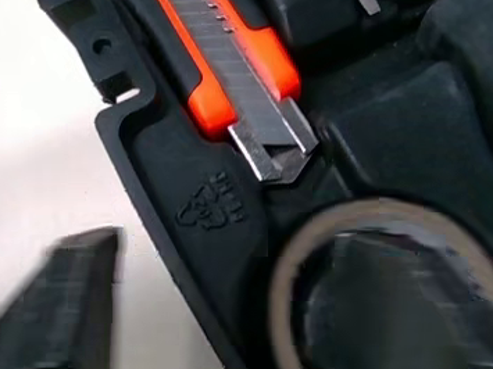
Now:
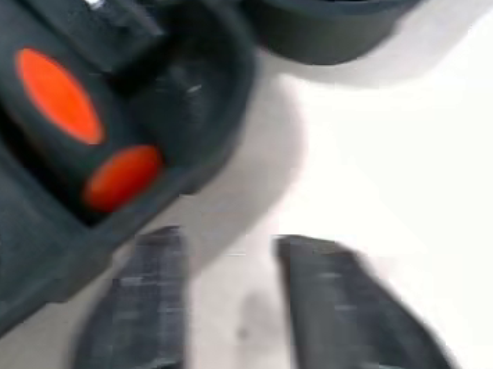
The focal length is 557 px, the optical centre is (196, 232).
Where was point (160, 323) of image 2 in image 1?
on the gripper
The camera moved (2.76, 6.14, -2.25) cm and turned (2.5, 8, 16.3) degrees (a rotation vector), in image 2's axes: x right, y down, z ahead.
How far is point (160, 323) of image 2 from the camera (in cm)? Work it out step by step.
Same point in image 1: it moves with the camera, so can't triangulate
Estimated depth ≈ 7.8 cm
